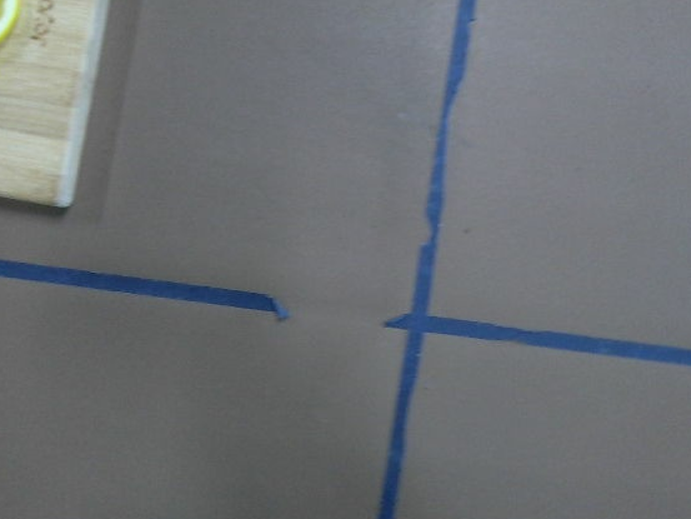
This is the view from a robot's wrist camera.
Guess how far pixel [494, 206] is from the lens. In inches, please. That's 13.4 in.
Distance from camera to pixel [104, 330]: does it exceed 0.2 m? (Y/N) Y
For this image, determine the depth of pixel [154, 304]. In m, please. Somewhere near 0.338 m.
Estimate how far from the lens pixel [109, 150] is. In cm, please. Looks like 33.5 cm.
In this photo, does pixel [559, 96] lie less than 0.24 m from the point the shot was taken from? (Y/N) N
